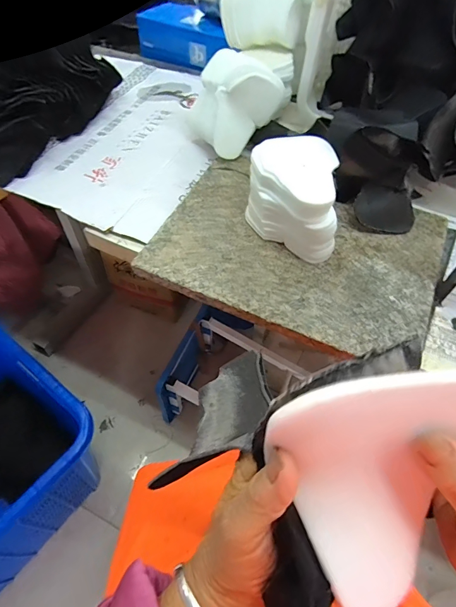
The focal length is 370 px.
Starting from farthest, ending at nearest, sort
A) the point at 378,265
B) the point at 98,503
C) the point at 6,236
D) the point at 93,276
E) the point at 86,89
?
the point at 93,276 → the point at 6,236 → the point at 98,503 → the point at 86,89 → the point at 378,265

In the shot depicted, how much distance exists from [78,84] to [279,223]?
0.48 metres

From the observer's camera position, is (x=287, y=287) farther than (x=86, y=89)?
No

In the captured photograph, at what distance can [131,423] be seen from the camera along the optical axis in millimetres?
1093

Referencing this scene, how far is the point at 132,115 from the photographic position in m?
0.76

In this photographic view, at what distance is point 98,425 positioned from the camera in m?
1.08

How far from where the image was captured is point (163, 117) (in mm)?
759

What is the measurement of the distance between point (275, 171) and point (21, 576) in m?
1.07

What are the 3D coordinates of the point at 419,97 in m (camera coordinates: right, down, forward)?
(0.275, -0.296, 0.529)

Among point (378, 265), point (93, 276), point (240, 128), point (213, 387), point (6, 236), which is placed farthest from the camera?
point (93, 276)

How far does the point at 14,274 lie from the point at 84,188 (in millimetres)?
692

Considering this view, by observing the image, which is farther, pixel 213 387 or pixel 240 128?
pixel 240 128

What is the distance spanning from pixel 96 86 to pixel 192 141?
0.21m

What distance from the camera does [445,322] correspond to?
0.50m

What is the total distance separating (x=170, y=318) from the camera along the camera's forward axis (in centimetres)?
127.8

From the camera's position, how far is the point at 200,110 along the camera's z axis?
65.6 cm

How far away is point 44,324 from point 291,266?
3.697ft

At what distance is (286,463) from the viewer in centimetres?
16.1

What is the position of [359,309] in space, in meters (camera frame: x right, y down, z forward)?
(0.171, 0.008, 0.481)

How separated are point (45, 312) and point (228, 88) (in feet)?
3.52

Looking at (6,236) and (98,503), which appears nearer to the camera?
(98,503)

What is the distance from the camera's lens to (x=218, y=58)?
631 millimetres

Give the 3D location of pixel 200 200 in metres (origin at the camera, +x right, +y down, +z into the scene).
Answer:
(-0.044, -0.164, 0.588)
